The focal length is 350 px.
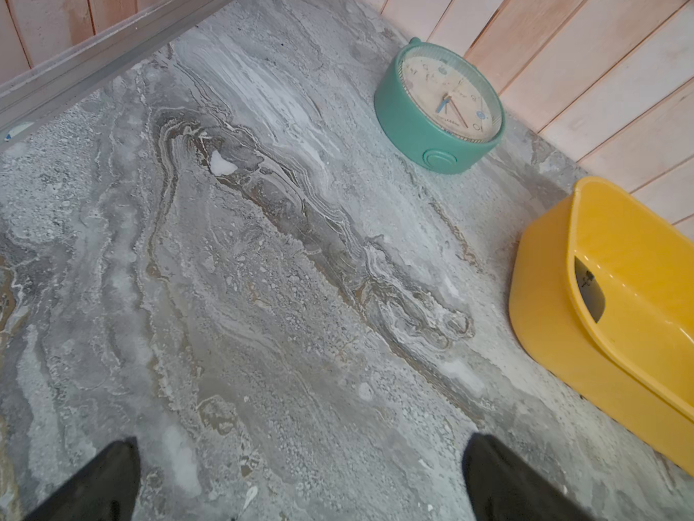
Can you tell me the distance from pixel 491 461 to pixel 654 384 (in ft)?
0.658

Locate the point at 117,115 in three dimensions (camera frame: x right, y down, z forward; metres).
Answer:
(-0.162, -0.096, 0.222)

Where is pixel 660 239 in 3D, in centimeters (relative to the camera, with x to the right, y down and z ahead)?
(26.1, -1.7, 33.0)

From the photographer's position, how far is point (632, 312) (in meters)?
0.367

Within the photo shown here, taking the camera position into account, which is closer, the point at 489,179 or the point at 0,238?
the point at 0,238

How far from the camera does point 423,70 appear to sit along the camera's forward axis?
345 mm

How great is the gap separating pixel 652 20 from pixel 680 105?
0.094m

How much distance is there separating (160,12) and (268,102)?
0.567 feet

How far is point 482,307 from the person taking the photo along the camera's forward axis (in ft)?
0.965

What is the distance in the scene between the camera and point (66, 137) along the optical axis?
0.658 feet

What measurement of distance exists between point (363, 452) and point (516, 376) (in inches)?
5.46

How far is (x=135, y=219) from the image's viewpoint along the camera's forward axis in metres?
0.201

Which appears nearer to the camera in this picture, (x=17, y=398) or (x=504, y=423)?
(x=17, y=398)

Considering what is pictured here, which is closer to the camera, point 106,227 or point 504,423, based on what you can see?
point 106,227

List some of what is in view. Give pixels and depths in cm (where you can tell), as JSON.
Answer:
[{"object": "box", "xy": [650, 365]}, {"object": "green clock", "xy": [440, 107], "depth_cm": 32.8}]

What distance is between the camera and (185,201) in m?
0.220

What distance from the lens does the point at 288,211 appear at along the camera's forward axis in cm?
25.2

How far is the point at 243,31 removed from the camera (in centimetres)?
30.8
